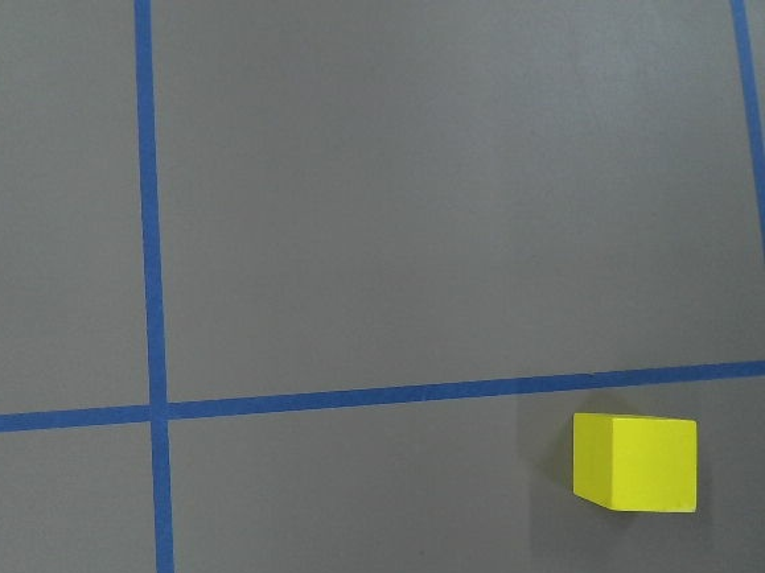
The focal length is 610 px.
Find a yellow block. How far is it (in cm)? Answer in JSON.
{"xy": [634, 461], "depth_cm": 33.8}
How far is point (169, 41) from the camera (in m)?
0.383
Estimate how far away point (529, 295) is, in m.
0.390
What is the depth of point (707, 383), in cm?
39.6
